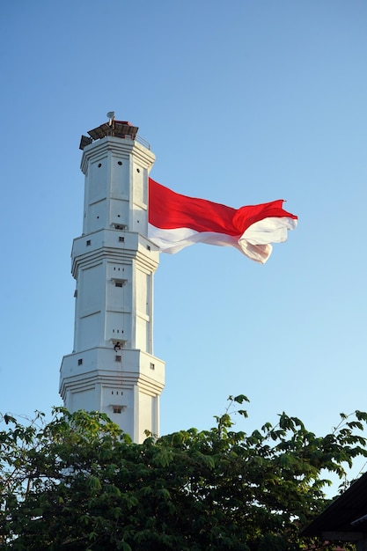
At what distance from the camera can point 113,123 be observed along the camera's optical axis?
45188 mm

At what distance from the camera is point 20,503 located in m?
19.4

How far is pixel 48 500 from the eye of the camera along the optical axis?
64.2 feet

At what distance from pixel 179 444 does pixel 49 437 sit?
3.69 meters

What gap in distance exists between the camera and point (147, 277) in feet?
136

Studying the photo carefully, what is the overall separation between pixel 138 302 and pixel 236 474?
2172 centimetres

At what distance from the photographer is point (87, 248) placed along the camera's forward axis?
134 ft

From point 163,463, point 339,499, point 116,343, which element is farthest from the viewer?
point 116,343

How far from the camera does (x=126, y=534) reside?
1730 cm

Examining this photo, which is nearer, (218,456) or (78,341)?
(218,456)

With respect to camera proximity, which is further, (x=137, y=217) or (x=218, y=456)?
(x=137, y=217)

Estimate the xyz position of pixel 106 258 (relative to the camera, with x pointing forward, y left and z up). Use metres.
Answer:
(40.22, 4.00, 0.89)

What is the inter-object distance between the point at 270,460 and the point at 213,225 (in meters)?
19.7

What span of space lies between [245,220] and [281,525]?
68.2 feet

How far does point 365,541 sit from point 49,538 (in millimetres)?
7943

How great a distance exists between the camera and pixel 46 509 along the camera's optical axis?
19016mm

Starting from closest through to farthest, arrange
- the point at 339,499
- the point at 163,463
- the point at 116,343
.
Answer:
the point at 339,499, the point at 163,463, the point at 116,343

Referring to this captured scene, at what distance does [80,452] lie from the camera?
68.1 ft

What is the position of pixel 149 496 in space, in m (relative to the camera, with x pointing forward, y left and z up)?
(18.84, 0.83, -5.35)

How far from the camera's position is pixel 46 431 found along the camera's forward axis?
21.6 meters

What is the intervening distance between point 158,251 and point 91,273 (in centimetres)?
391

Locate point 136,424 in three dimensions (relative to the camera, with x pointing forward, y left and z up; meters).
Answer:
(37.09, 2.22, -7.10)

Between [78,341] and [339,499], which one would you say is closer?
[339,499]
